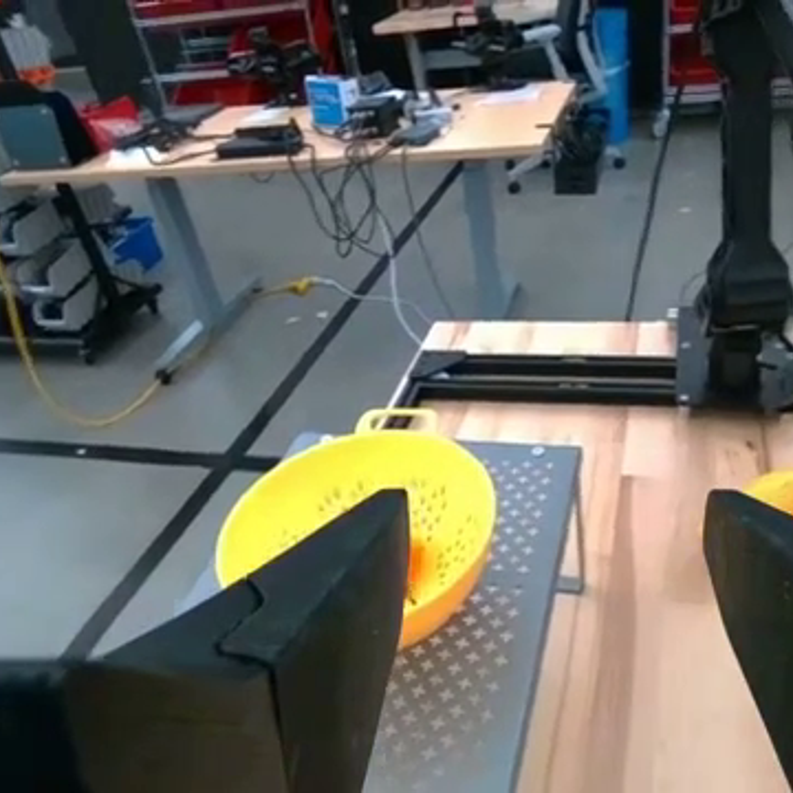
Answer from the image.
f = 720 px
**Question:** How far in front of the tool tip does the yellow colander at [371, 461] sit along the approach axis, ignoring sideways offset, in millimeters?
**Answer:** 316 mm.

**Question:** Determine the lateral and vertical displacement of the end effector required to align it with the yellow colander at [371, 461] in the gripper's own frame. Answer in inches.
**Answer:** Left by 3.6 in and down by 5.3 in.

